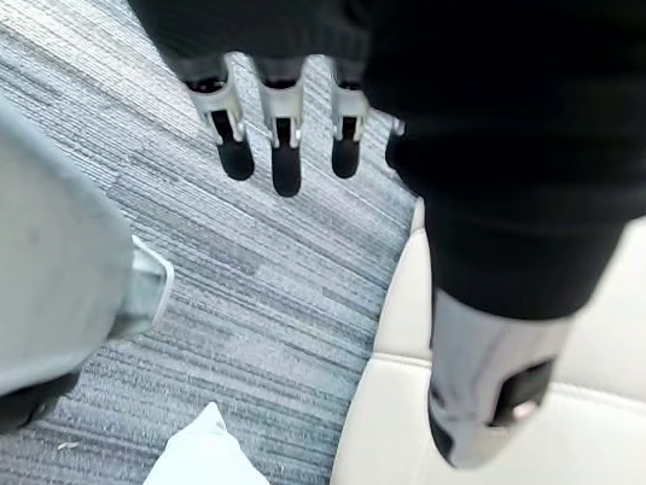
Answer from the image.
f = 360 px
The picture puts the spot at (39, 181) at a depth of 62 mm.
The estimated distance from the spot at (347, 109) to the spot at (95, 339) is 127 mm.
The camera sees the spot at (95, 339) at a depth of 128 mm.
